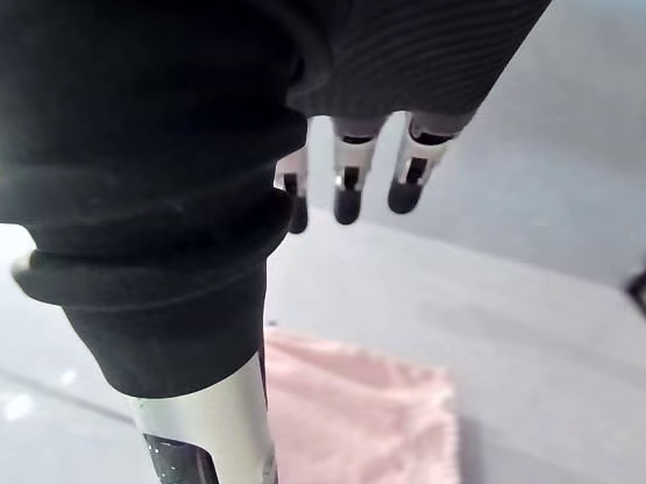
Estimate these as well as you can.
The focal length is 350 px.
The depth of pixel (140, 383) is 2.8 inches.
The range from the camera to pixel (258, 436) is 3.8 inches.
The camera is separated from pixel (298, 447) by 19.3 inches.
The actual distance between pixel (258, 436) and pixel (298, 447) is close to 18.0 inches.
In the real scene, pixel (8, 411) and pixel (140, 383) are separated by 26.7 inches, point to point.
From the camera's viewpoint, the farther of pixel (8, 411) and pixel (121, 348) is pixel (8, 411).
